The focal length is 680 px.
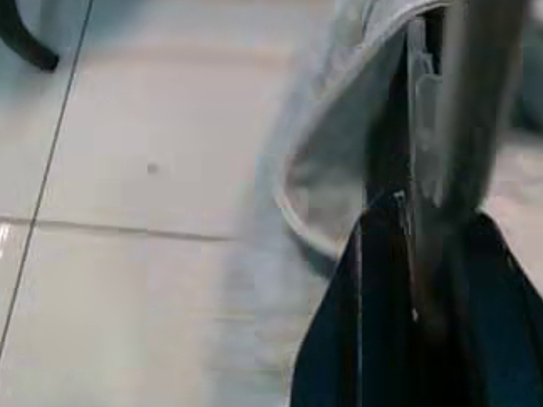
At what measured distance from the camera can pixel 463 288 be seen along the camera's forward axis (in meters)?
0.076

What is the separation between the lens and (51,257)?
2.647ft

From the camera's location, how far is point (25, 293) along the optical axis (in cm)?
80.5

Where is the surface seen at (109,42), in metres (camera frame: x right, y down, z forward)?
(-0.195, -0.197, 0.842)

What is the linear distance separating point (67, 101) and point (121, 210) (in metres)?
0.157

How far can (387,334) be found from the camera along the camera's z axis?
0.075 meters

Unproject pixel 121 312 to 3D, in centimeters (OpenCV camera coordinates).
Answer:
(-15.6, 11.3, 77.0)

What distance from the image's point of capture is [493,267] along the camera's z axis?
7.7 cm

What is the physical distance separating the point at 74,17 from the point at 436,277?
86.1 centimetres

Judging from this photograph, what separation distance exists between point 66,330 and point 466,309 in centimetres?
75.7

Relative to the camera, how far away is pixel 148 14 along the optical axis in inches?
32.88

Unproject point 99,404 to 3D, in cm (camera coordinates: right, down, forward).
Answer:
(-17.2, 20.2, 75.5)

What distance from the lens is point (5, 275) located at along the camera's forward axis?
81.6 centimetres

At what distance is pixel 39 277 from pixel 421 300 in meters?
0.776

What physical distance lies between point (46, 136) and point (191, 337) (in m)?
0.301

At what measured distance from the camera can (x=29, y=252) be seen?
0.815 metres

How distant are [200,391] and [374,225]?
0.675 meters

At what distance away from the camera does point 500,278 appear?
0.249 ft
